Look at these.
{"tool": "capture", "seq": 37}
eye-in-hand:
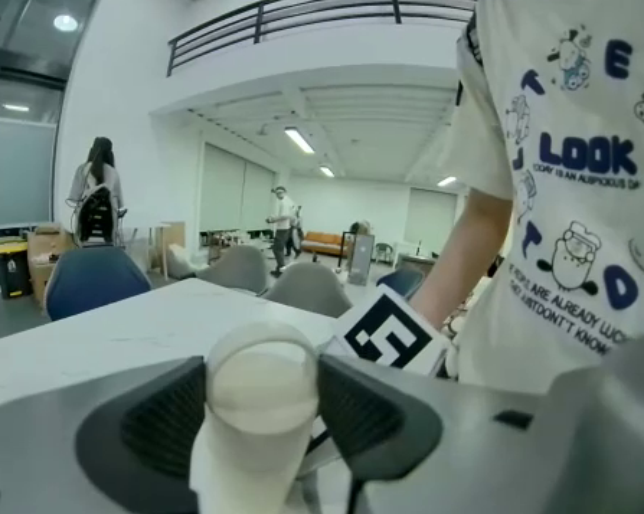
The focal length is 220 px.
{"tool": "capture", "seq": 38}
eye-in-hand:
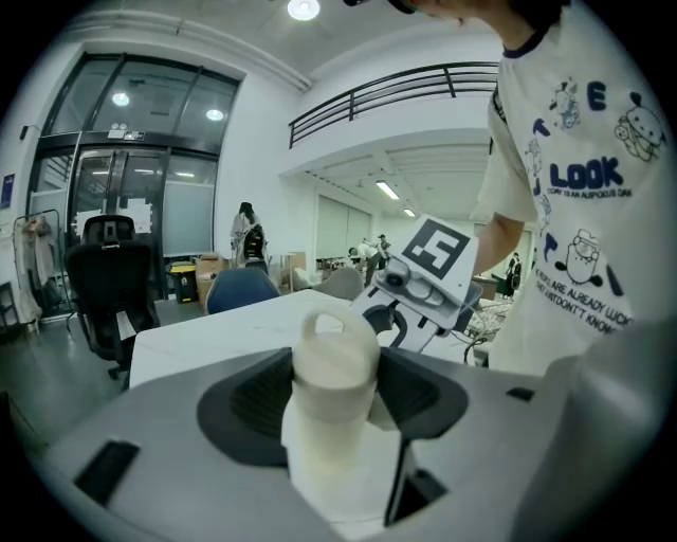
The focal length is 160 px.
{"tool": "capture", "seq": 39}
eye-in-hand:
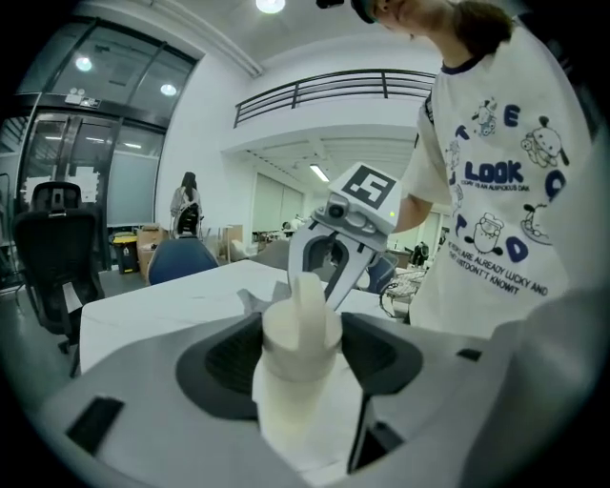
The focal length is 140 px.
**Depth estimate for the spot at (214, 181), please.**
2.61 m

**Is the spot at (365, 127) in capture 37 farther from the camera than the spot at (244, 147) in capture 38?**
Yes

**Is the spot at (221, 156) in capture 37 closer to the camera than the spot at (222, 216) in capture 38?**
No

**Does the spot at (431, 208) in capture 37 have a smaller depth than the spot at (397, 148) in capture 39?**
No

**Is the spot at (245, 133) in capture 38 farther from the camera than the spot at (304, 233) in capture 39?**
Yes

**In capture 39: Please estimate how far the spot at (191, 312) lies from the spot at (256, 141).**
2.85 m

